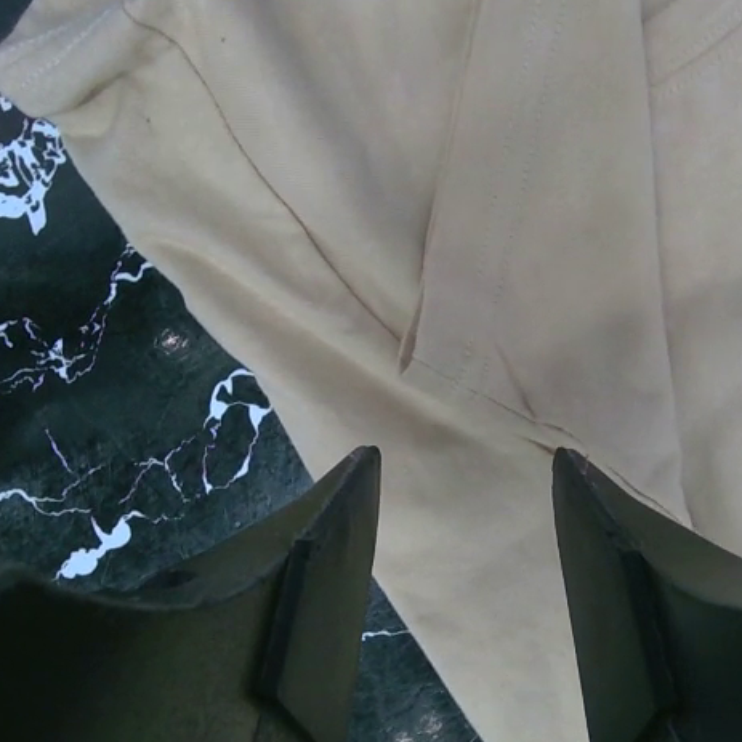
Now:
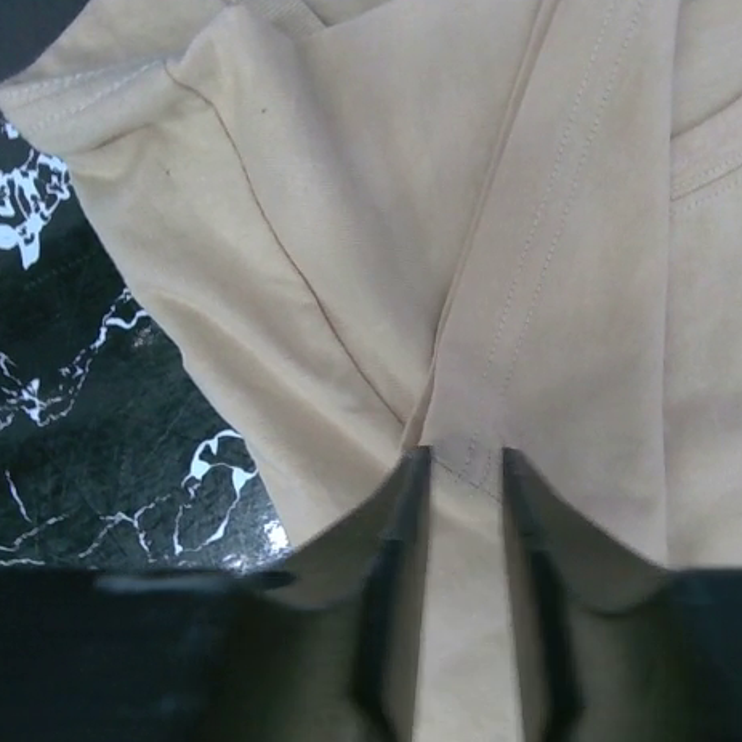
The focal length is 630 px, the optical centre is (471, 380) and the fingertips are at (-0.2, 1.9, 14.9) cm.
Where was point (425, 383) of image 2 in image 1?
[416, 298]
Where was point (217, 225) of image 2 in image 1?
[201, 166]
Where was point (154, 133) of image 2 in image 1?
[130, 83]
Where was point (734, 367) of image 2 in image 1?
[736, 253]
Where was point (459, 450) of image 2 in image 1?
[454, 359]
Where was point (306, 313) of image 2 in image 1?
[296, 243]
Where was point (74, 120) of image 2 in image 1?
[52, 77]
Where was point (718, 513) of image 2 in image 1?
[732, 405]
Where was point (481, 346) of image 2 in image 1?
[469, 257]
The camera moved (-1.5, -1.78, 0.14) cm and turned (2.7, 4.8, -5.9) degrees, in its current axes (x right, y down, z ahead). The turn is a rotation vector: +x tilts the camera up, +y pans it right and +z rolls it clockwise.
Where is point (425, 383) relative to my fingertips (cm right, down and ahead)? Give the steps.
In image 1: (416, 298)
Lens distortion: small
Without the rotation = (416, 298) rotated by (-2.7, -4.8, 5.9) degrees = (370, 319)
Shift in y = 319 - 383 = -64 px
Pixels from centre = 319 - 380 = -61 px
Depth = (focal length · move down - pixels from centre · move ahead) / shift = (630 · (-1.78) - (-61) · 0.14) / (-64) = (-1121.4 - (-8.54)) / (-64) = -1112.86 / (-64) = 17.4 cm
Right of the camera = (x - centre x) · depth / focal length = (425 - 471) · 17.4 / 630 = -1.3 cm
Down from the camera = (y - centre y) · depth / focal length = (383 - 380) · 17.4 / 630 = 0.1 cm
From the fingertips = (right, down, depth) - fingertips = (-1.3, 0.1, 17.4) - (-0.2, 1.9, 14.9) = (-1.1, -1.8, 2.5) cm
Would the fingertips close on that exact spot? no
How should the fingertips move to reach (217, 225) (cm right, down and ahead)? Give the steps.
In image 1: (201, 166)
Lens distortion: small
Without the rotation = (201, 166) rotated by (-2.7, -4.8, 5.9) degrees = (164, 161)
Shift in y = 161 - 225 = -64 px
Pixels from centre = 161 - 380 = -219 px
Depth = (focal length · move down - pixels from centre · move ahead) / shift = (630 · (-1.78) - (-219) · 0.14) / (-64) = (-1121.4 - (-30.66)) / (-64) = -1090.74 / (-64) = 17.0 cm
Right of the camera = (x - centre x) · depth / focal length = (217 - 471) · 17.0 / 630 = -6.9 cm
Down from the camera = (y - centre y) · depth / focal length = (225 - 380) · 17.0 / 630 = -4.2 cm
From the fingertips = (right, down, depth) - fingertips = (-6.9, -4.2, 17.0) - (-0.2, 1.9, 14.9) = (-6.7, -6.1, 2.1) cm
Would the fingertips close on that exact spot? no
